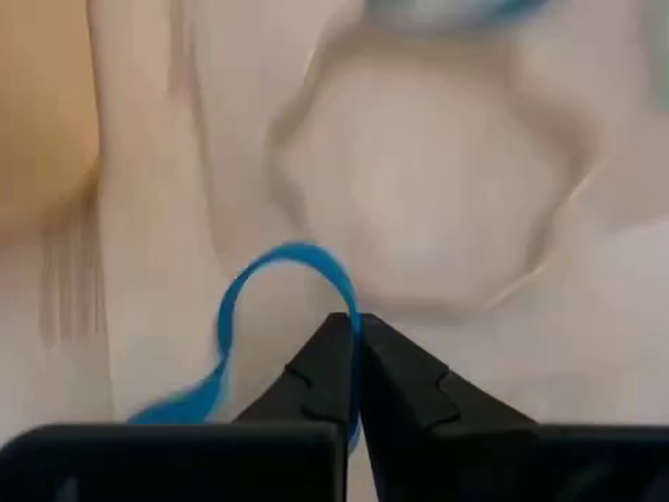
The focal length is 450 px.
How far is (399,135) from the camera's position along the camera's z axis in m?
0.189

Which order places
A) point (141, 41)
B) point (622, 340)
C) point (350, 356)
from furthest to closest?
point (141, 41)
point (622, 340)
point (350, 356)

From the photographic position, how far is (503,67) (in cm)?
19.6

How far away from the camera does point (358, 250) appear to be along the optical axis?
6.98 inches

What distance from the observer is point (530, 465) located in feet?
0.122

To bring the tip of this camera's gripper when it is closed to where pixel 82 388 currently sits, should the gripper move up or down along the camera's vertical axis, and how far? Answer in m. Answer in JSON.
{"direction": "down", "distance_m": 0.034}

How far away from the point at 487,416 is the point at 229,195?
14.7 cm

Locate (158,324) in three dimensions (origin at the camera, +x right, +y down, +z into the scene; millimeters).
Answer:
(-69, 29, 172)

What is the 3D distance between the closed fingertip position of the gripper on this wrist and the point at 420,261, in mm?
73

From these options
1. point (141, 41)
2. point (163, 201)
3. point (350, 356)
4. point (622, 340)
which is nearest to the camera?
point (350, 356)

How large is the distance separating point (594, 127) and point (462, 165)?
0.055 meters

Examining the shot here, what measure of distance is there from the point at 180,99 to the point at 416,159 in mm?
107

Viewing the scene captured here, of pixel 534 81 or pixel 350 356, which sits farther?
pixel 534 81

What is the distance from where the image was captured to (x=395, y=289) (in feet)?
0.567

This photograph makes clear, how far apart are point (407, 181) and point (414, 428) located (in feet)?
0.435

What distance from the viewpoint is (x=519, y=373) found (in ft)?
0.537

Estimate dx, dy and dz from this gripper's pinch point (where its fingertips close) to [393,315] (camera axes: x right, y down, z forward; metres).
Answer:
(0.018, 0.005, 0.061)

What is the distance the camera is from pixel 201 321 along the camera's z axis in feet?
0.565

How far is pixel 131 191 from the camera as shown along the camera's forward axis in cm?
18.7

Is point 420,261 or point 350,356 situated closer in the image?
point 350,356

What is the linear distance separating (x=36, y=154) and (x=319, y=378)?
0.140 meters

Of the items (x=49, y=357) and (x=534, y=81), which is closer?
(x=49, y=357)

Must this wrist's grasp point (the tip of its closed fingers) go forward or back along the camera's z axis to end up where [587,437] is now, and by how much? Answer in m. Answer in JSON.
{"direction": "back", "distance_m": 0.073}

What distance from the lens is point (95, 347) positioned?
17.1 centimetres

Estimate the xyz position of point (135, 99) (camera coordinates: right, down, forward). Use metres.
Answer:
(-0.090, -0.069, 0.199)

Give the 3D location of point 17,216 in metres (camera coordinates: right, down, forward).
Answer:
(-0.124, -0.013, 0.167)
